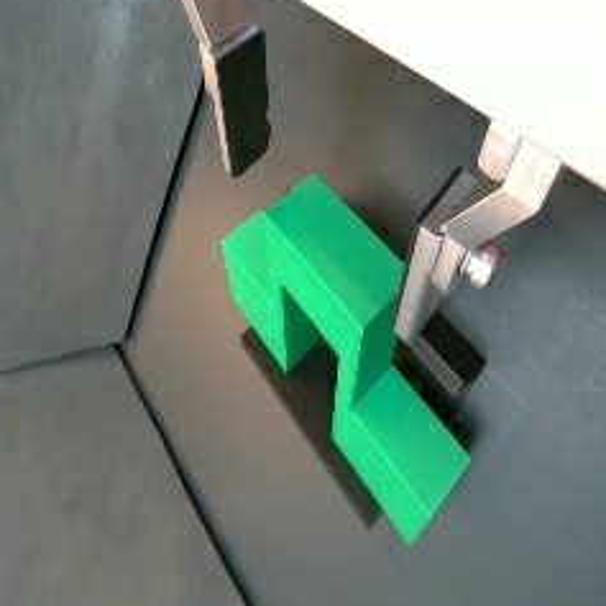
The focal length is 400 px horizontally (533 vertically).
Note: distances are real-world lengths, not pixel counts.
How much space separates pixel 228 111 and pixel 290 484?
0.699ft

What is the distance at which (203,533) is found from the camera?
34.0cm

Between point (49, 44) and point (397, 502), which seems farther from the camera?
point (49, 44)

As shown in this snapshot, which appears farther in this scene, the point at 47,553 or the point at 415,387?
the point at 47,553

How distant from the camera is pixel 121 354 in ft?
1.406

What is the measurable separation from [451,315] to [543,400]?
0.178 feet

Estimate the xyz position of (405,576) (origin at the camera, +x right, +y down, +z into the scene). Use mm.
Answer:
(63, 126, 242)

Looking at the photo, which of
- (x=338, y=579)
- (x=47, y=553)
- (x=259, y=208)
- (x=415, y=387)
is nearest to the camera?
(x=415, y=387)

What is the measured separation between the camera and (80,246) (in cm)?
36.9

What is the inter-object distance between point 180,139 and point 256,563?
10.67 inches

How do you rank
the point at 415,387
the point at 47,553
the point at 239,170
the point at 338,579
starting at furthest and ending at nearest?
the point at 47,553, the point at 338,579, the point at 415,387, the point at 239,170

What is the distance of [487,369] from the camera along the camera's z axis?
0.695ft

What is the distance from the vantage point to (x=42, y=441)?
38.3 cm

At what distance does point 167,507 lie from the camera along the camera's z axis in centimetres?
35.1

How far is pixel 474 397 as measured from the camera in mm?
216

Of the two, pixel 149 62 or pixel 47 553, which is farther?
pixel 47 553

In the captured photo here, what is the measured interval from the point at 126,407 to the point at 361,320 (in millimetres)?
321

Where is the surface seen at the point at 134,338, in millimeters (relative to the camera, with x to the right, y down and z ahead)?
(-174, 28, 409)

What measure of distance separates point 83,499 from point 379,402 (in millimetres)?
304

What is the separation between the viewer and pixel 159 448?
1.227 ft

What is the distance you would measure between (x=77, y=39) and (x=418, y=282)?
32.5 cm

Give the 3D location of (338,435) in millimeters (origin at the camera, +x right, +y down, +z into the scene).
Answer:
(20, 56, 224)

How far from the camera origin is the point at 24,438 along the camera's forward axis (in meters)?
0.386
